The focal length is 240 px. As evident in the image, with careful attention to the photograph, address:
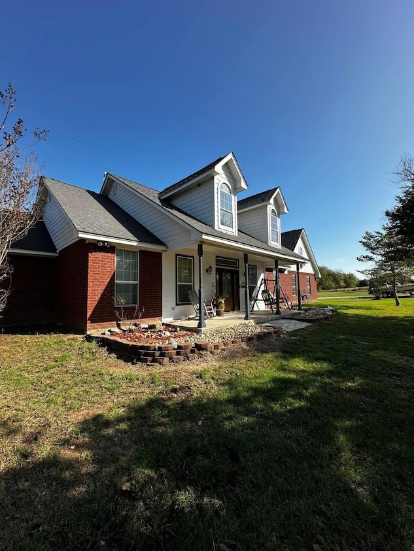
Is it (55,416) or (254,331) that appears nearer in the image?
(55,416)

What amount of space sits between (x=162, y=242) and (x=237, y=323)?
13.5ft

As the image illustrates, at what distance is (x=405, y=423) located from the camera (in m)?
2.82

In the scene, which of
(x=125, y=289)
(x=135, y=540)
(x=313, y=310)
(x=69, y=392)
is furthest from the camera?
(x=313, y=310)

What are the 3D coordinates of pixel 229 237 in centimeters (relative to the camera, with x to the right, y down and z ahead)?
(84, -144, 913)

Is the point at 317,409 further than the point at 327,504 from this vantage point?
Yes

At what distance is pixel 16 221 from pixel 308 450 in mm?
8679

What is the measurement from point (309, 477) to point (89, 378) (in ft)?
12.4

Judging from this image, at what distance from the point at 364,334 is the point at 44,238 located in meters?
13.1

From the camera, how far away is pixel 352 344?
6517 millimetres

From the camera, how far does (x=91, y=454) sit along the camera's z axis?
7.88 feet

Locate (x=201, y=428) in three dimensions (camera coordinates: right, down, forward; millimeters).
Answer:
(-63, 1795, 2813)

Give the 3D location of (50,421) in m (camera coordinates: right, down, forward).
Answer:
(-1.96, 1.82, 3.00)

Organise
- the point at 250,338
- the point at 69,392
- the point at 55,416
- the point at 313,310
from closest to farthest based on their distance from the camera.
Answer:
the point at 55,416 → the point at 69,392 → the point at 250,338 → the point at 313,310

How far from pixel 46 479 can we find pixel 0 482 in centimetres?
36

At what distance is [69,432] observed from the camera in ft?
9.14

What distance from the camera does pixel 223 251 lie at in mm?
11343

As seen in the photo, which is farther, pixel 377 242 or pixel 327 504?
pixel 377 242

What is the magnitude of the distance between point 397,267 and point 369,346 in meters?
15.2

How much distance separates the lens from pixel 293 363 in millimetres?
4978

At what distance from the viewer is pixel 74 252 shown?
28.0 feet

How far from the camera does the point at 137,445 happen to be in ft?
8.32

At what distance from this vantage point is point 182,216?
8.99 meters
